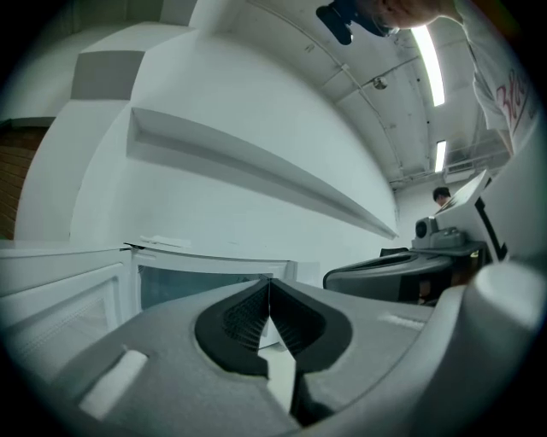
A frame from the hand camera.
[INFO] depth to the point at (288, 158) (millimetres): 656
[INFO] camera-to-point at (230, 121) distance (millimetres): 492
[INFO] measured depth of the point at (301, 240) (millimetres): 842
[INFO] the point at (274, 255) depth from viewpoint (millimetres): 713
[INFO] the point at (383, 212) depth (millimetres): 1857
